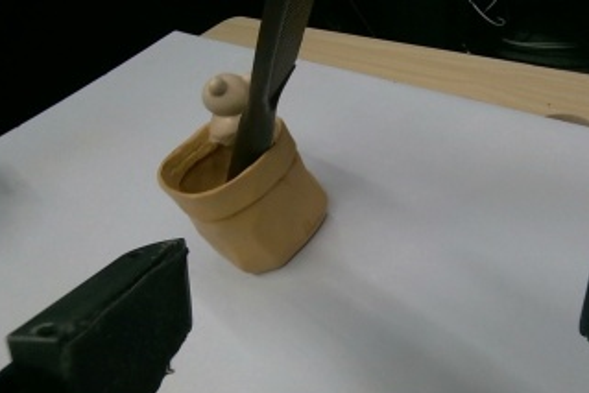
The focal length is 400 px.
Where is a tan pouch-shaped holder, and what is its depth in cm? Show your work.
Location: (257, 214)
Endpoints: (201, 129), (300, 249)
Size in pixels = √((300 - 201)² + (249 - 129)²) = 156 px
True size ≈ 9.6 cm
Depth = focal length · true size / size in pixels = 400 · 9.6 / 156 = 24.6 cm
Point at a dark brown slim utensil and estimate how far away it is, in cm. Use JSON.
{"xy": [263, 111], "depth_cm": 18.4}
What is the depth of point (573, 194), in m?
0.246
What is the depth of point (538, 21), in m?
1.604
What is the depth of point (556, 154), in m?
0.271
